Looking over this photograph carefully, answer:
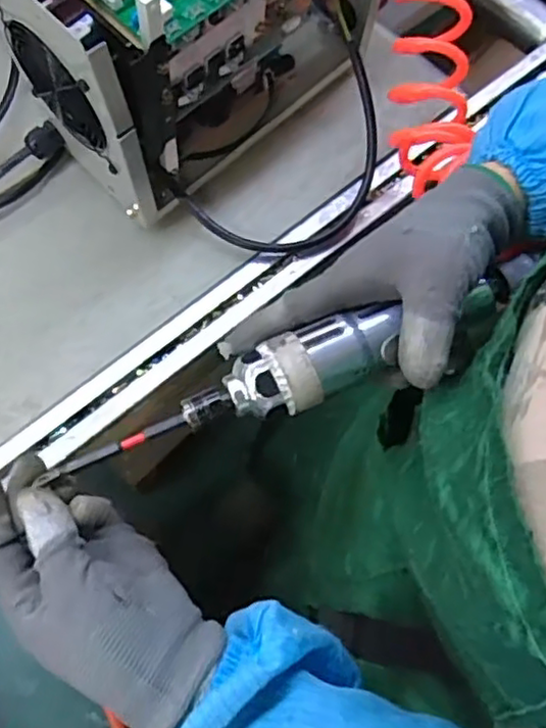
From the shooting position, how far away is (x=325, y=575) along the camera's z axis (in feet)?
1.820

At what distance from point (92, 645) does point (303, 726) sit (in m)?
0.100

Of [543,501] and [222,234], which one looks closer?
[543,501]

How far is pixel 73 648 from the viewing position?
1.038 feet

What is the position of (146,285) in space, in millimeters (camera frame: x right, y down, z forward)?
(-115, -74, 578)

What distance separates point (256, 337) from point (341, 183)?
0.951 feet

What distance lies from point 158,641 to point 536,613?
0.172m

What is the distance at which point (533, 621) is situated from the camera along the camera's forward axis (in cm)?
23.9

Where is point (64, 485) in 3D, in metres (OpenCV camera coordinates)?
(-0.111, 0.060, 0.350)

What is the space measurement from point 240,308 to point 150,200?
12.1 centimetres

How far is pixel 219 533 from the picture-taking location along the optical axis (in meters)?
1.162

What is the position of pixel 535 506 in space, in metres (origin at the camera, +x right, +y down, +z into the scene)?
(0.087, 0.045, 0.248)

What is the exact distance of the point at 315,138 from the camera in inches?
24.24

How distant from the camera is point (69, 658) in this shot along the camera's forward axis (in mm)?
318

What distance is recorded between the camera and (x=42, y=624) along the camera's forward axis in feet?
1.055

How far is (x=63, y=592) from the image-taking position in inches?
12.60

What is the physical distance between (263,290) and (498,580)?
1.202 feet

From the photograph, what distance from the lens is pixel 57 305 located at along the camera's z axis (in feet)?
1.855

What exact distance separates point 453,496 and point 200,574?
36.73 inches
